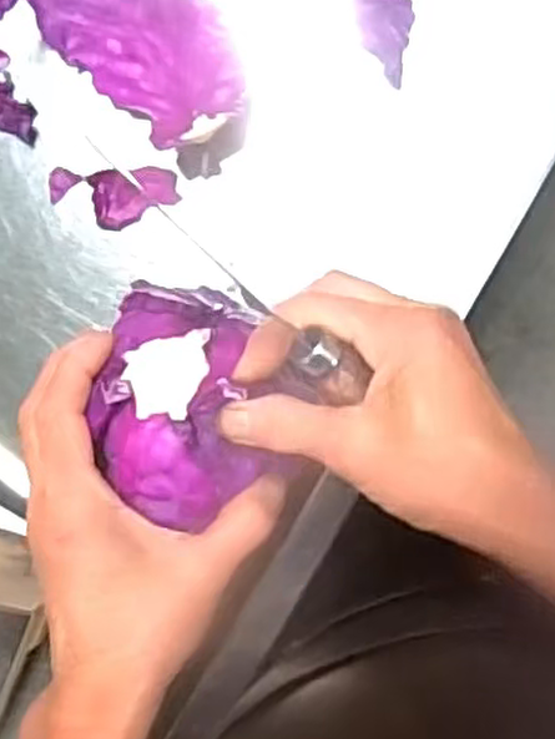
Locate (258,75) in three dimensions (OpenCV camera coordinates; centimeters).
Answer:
(-1.0, -16.7, 47.3)

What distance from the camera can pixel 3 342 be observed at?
1.520 ft

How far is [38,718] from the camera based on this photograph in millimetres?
360

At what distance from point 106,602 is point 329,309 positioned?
0.462 ft

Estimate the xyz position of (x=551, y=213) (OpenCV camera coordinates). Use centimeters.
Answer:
(40.3, -23.2, 123.9)

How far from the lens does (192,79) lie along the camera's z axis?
430 millimetres

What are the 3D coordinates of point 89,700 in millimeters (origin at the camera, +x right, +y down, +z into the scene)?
(-70, 121, 347)

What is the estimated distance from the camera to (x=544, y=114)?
430 millimetres

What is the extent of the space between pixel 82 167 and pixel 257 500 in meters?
0.203

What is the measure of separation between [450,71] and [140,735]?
349 millimetres

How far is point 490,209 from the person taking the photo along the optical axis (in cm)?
43.6

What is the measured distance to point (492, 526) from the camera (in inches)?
12.46

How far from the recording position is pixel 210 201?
0.465 meters

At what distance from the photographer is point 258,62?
472mm

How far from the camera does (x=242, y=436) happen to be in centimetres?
34.8
